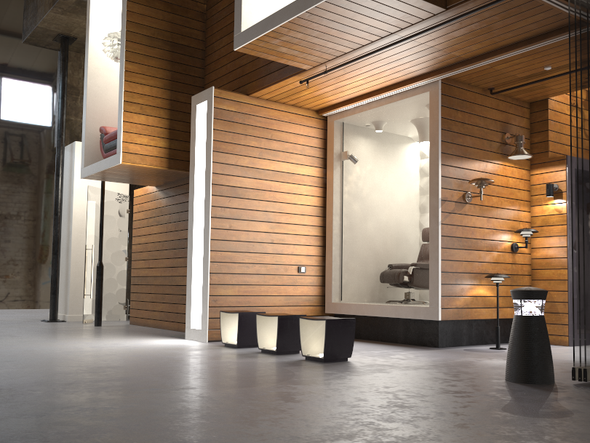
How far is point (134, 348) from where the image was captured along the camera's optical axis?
678 cm

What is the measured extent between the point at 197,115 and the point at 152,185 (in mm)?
2410

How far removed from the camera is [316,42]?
20.9ft

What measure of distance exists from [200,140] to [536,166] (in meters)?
4.25

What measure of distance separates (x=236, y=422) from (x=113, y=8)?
8.43 metres

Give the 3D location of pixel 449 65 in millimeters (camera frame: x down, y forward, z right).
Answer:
(-1670, 6926, 1664)

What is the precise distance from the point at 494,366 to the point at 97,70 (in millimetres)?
7244

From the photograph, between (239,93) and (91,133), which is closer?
(239,93)

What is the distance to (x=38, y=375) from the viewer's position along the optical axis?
4741 mm

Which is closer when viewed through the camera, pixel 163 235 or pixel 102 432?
pixel 102 432

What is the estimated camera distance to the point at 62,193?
1160 cm

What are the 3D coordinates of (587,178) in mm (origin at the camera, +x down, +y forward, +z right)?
(-315, 4677, 2146)

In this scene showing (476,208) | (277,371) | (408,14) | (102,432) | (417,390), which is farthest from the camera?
(476,208)

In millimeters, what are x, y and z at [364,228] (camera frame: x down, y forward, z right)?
(92, 8947, 973)

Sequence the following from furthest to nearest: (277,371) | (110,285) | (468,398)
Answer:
(110,285) > (277,371) > (468,398)

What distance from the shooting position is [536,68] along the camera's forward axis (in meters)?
6.96

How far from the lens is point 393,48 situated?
648cm

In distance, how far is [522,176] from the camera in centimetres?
807

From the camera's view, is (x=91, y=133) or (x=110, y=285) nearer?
(x=91, y=133)

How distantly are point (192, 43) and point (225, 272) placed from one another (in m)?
3.41

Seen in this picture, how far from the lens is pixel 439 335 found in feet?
23.7

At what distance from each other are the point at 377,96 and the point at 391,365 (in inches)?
143

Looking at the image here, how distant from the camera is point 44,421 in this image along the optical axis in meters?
3.17
